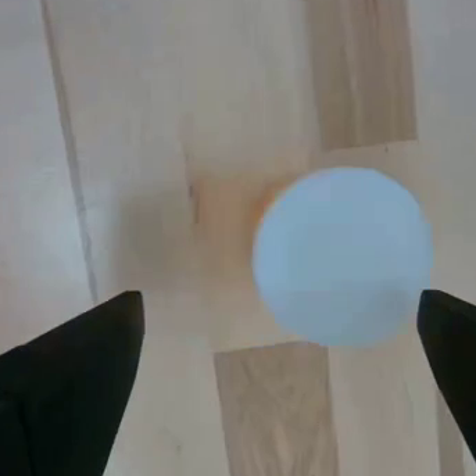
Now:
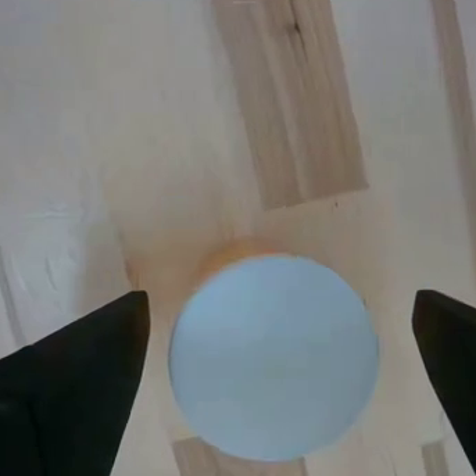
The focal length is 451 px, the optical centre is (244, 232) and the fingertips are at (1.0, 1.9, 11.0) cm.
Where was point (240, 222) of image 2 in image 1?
[299, 159]
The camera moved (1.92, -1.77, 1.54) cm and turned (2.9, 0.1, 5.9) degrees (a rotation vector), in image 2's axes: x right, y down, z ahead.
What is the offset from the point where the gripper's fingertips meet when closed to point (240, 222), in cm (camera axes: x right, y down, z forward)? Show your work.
In image 1: (299, 159)
Lens distortion: small
Corrected for the turn = (299, 159) rotated by (-2.9, -0.1, -5.9) degrees = (291, 177)
Shift in x = 291 - 240 = 51 px
Pixels from centre = 291 - 244 = 47 px
Depth = (focal length * move right - pixels from centre * move ahead) / shift = (451 * 1.92 - 47 * 1.54) / 51 = (865.92 - 72.38) / 51 = 793.54 / 51 = 15.6 cm
Right of the camera = (x - centre x) * depth / focal length = (240 - 244) * 15.6 / 451 = -0.1 cm
Down from the camera = (y - centre y) * depth / focal length = (222 - 232) * 15.6 / 451 = -0.3 cm
From the fingertips = (right, down, depth) - fingertips = (-0.1, -0.3, 15.6) - (1.0, 1.9, 11.0) = (-1.1, -2.2, 4.6) cm
Between the fingers? no
